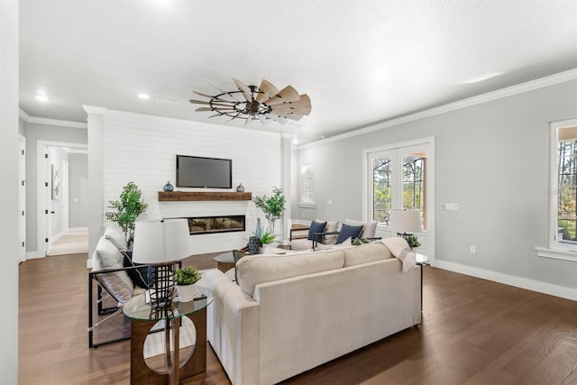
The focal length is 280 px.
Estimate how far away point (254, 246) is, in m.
3.947
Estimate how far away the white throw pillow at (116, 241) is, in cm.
354.3
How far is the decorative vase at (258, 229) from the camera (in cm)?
435.9
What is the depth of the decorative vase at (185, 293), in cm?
196.1
